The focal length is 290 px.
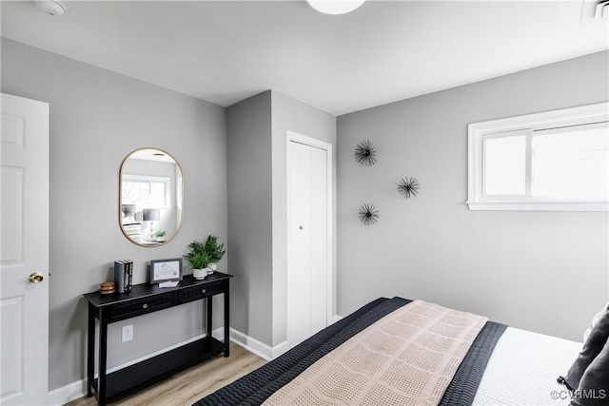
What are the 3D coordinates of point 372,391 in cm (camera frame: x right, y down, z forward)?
(28, 77, 118)

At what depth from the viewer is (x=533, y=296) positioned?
2.30 m

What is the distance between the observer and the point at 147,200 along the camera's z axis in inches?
101

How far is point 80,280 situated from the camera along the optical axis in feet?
7.14

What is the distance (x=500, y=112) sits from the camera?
2443 mm

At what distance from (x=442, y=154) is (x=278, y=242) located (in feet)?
5.82

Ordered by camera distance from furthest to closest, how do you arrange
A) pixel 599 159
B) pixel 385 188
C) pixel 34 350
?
pixel 385 188
pixel 599 159
pixel 34 350

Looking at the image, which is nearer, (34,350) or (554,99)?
(34,350)

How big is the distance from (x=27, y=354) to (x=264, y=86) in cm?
257

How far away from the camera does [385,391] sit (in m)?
1.18

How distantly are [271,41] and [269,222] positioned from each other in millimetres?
1495

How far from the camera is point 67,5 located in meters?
1.58

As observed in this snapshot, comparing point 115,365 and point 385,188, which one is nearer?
point 115,365

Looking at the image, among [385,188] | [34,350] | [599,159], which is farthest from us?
[385,188]

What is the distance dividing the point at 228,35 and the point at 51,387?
8.88ft

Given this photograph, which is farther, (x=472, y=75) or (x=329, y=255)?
(x=329, y=255)

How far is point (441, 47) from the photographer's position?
6.55 feet

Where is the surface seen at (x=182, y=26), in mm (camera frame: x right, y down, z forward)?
(-749, -1084, 1767)

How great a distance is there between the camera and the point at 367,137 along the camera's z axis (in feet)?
10.7

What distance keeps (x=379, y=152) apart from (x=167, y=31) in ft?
7.26

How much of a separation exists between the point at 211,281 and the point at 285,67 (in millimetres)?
1926

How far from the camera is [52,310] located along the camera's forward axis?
204 cm

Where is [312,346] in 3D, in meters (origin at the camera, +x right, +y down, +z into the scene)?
(0.05, 0.80, 1.61)
